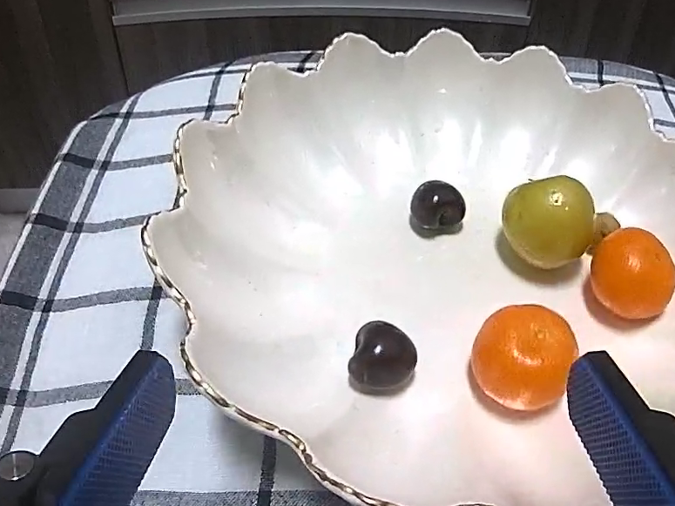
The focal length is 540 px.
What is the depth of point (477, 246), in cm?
28.1
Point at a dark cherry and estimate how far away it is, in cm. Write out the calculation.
Position in the image: (384, 354)
Edge pixels: (373, 393), (393, 324)
Apparent size = sqrt((393 - 373)^2 + (393 - 324)^2) = 72 px
True size: about 3.0 cm
Distance from the camera = focal length * true size / apparent size = 540 * 3.0 / 72 = 22.5 cm
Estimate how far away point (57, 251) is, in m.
0.263
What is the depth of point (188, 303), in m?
0.183
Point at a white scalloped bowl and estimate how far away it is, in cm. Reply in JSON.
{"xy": [287, 240], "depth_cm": 27.1}
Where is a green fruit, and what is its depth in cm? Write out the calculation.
Position in the image: (549, 217)
Edge pixels: (541, 180), (558, 266)
Apparent size = sqrt((558 - 541)^2 + (266 - 180)^2) = 88 px
True size: about 4.4 cm
Distance from the camera = focal length * true size / apparent size = 540 * 4.4 / 88 = 27.0 cm
